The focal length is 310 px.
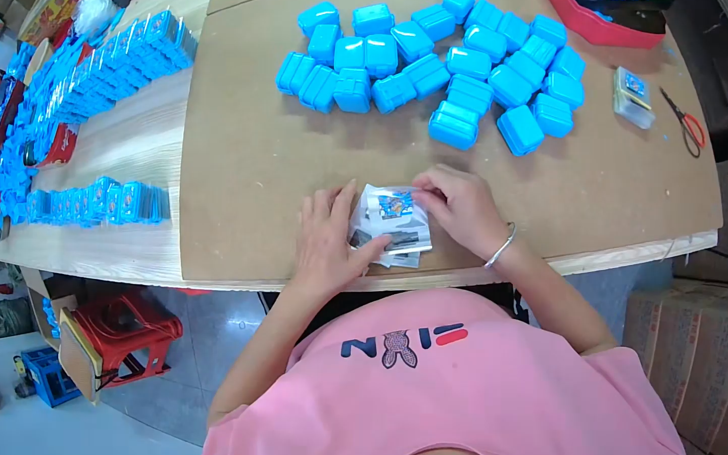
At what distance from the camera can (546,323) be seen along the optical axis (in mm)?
315

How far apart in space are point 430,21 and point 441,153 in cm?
19.8

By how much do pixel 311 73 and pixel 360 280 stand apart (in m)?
0.284

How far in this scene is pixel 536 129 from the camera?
13.11 inches

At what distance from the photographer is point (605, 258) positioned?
1.181ft

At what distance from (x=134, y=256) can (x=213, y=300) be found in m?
0.827

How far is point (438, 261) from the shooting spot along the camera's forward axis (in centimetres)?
39.0

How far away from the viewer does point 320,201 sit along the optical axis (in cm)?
36.4

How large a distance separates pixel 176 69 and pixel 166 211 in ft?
0.895

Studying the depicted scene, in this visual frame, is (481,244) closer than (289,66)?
Yes

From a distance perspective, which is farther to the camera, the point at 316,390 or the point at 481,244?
the point at 481,244

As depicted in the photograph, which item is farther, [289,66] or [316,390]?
[289,66]

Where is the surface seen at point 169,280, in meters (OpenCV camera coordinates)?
(-0.331, 0.092, 0.449)

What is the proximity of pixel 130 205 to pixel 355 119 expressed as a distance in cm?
35.8

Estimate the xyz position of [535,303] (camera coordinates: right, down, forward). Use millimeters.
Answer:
(202, 91, 320)

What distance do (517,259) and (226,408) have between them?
388mm

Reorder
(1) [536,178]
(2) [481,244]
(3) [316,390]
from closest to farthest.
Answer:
(3) [316,390]
(2) [481,244]
(1) [536,178]

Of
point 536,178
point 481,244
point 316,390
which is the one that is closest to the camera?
point 316,390

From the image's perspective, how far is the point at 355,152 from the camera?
0.407m

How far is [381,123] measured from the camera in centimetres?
40.7

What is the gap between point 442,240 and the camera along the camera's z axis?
386 millimetres

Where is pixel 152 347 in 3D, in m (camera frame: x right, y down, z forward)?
(-0.927, 0.531, 1.055)

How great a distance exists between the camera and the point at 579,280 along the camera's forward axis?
1.027 metres
